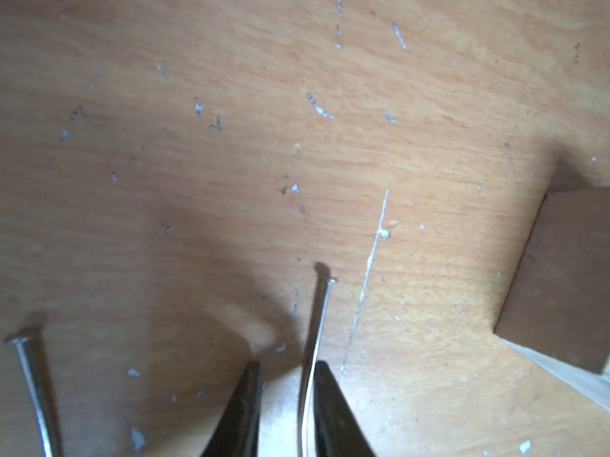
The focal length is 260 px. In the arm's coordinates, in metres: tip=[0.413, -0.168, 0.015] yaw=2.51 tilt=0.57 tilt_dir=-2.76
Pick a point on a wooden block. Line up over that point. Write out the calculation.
Wooden block: pixel (574, 315)
Going straight down, the gripper lands at: (281, 372)
Error right in the image ≈ 0.119 m
Error up in the image ≈ 0.014 m
Image right, in the arm's axes = (cos(yaw), sin(yaw)) = (cos(2.51), sin(2.51)) = (-0.807, 0.590)
Image up, in the arm's axes = (-sin(yaw), cos(yaw)) = (-0.590, -0.807)
Move = error right · image right + error up · image up = 0.119 · (-0.807, 0.590) + 0.014 · (-0.590, -0.807) = (-0.104, 0.059) m
New position = tip + move = (0.413, -0.168) + (-0.104, 0.059) = (0.309, -0.109) m
Length of the move = √((-0.104)² + 0.059²) = 0.120 m
Lined up already (within 0.02 m)? 0.120 ≥ 0.02, so no
